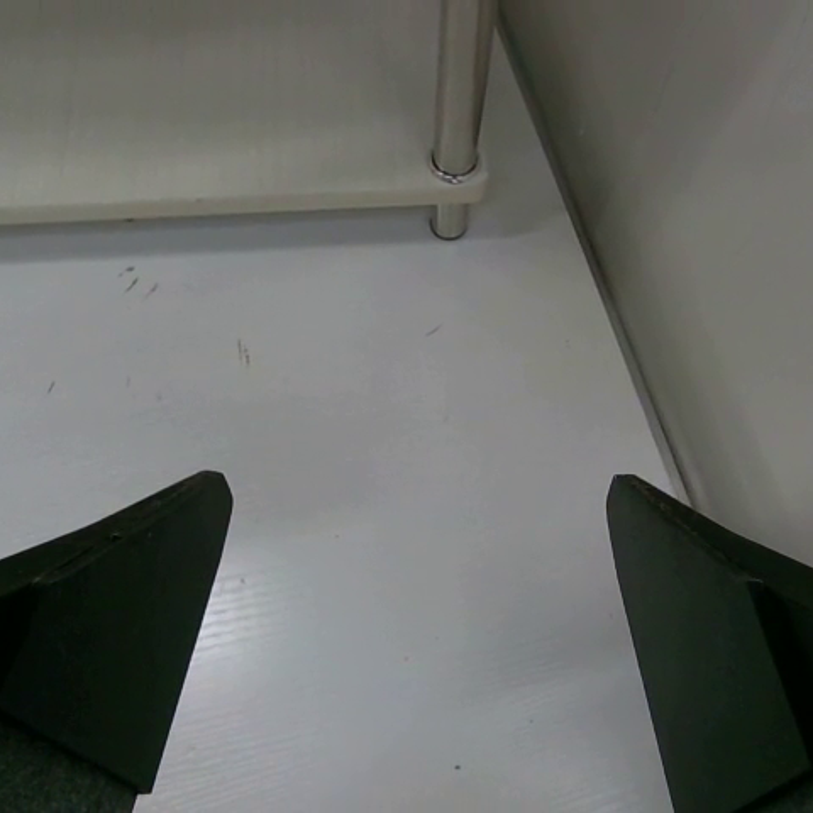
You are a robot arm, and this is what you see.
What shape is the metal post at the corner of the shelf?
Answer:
A cylinder.
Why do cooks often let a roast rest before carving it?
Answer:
Resting helps the meat hold on to its juices when it's cut.
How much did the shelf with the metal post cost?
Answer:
I can't tell the shelf's price from a photo.
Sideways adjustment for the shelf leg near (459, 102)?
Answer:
In the left-right direction, the shelf leg near (459, 102) is displaced from the claw by 1.3 centimeters to the right.
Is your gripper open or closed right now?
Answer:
It's open.
